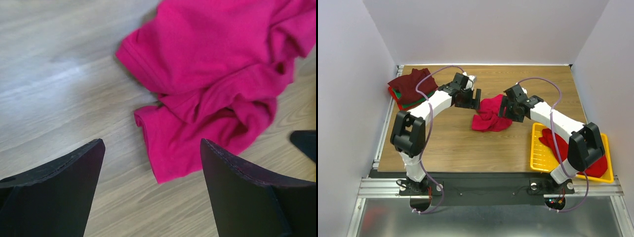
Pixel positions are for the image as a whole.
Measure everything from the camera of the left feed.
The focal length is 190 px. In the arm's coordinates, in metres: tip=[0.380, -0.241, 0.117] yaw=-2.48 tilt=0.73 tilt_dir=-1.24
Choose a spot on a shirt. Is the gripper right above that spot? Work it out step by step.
Shirt: pixel (217, 74)
Where the gripper would land: (132, 118)
Error right in the picture ≈ 0.087 m
Error up in the picture ≈ 0.053 m
Picture right, in the arm's axes = (cos(yaw), sin(yaw)) = (cos(-2.48), sin(-2.48)) = (-0.789, -0.614)
Picture up, in the arm's axes = (-sin(yaw), cos(yaw)) = (0.614, -0.789)
Move = error right · picture right + error up · picture up = 0.087 · (-0.789, -0.614) + 0.053 · (0.614, -0.789) = (-0.036, -0.095) m
Goal = tip + move = (0.380, -0.241) + (-0.036, -0.095) = (0.344, -0.336) m
Distance to move = √((-0.036)² + (-0.095)²) = 0.102 m
Lined up (within 0.02 m)? 0.102 ≥ 0.02, so no
